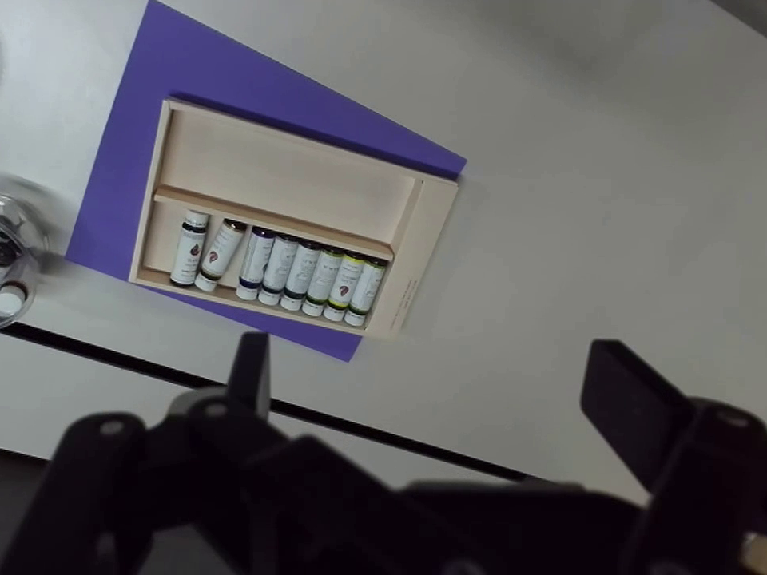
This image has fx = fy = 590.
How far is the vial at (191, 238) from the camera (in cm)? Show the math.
True size ≈ 7.7 cm
Edge pixels: (180, 286), (198, 212)
Apparent size = √((198 − 180)² + (286 − 212)²) = 76 px
Depth = focal length × true size ÷ apparent size = 590 × 7.7 ÷ 76 = 59.8 cm
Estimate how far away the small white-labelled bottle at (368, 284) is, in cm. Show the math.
True size ≈ 7.8 cm
Edge pixels: (353, 325), (378, 259)
Apparent size = √((378 − 353)² + (325 − 259)²) = 71 px
Depth = focal length × true size ÷ apparent size = 590 × 7.8 ÷ 71 = 64.8 cm
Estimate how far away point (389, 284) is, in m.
0.612
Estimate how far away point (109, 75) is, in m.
0.516
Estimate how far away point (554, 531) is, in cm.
8.7
